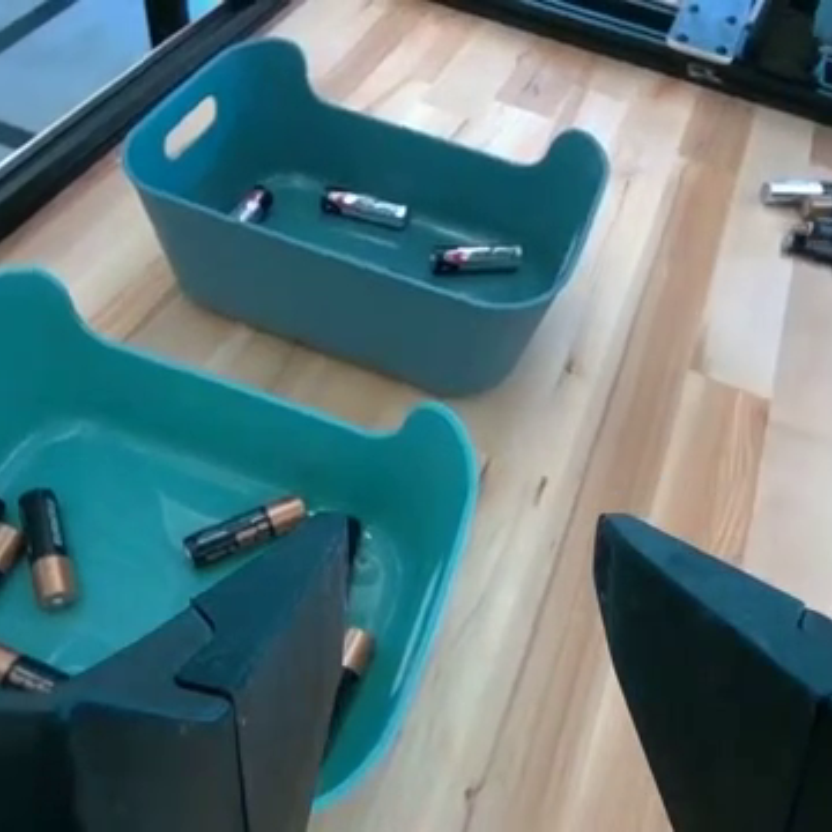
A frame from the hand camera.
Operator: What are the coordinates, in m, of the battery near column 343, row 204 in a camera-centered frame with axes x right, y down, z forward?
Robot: (-0.037, -0.125, 0.425)
